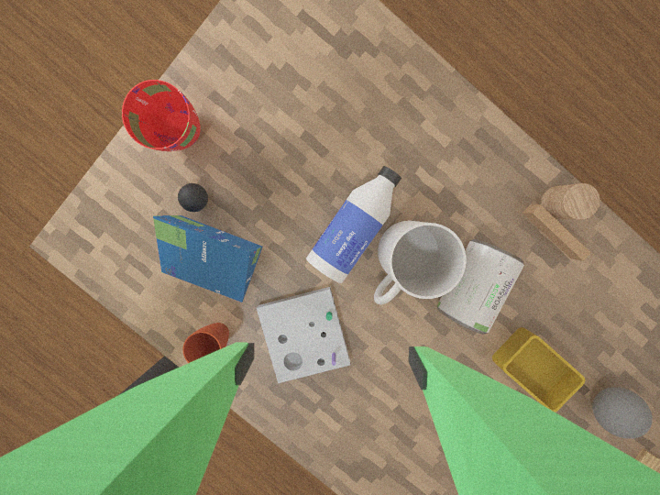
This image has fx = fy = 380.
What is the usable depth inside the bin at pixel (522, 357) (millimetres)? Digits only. 34
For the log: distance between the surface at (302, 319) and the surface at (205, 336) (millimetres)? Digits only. 144
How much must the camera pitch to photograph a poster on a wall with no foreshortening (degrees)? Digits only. 85
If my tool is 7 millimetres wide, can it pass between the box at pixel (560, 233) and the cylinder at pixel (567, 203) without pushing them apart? no
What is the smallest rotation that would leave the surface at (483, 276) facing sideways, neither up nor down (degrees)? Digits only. 65
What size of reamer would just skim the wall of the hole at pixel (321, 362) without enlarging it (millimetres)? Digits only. 11
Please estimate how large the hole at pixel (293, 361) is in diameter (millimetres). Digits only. 28
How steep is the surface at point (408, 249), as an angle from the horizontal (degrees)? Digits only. 0
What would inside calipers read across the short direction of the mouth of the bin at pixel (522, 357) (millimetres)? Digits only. 60
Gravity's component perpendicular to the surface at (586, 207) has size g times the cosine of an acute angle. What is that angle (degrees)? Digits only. 0
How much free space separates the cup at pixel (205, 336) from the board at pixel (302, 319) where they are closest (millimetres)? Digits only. 49
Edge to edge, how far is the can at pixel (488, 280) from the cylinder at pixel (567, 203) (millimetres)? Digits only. 80
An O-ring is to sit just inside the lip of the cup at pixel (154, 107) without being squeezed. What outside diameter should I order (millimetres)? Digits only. 79
